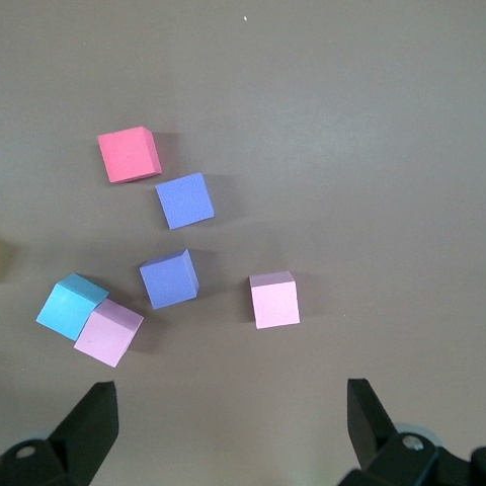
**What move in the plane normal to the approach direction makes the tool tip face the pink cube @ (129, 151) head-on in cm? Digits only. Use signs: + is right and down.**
(-15.0, -13.8)

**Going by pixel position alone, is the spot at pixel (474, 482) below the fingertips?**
yes

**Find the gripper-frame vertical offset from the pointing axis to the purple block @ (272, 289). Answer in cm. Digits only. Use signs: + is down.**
4.3

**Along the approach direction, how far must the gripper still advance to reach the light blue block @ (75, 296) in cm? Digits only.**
35.8

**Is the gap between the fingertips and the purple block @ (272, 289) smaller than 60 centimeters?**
yes

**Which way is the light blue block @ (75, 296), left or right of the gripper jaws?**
left

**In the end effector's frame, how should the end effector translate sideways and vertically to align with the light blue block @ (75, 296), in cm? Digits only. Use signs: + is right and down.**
(-23.2, 5.1)

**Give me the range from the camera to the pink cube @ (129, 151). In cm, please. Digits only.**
49.6

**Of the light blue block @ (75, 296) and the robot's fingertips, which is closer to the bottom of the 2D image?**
the robot's fingertips

